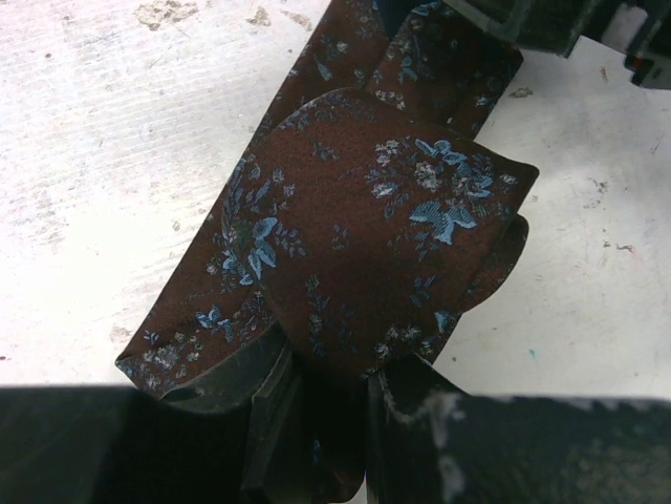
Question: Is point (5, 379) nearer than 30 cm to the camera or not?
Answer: Yes

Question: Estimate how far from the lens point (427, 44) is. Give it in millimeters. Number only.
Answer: 171

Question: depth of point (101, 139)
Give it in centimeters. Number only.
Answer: 16.9

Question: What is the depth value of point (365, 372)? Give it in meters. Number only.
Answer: 0.087

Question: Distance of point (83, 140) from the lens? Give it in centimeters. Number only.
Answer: 16.9

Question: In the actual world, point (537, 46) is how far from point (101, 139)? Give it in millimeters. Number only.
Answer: 148

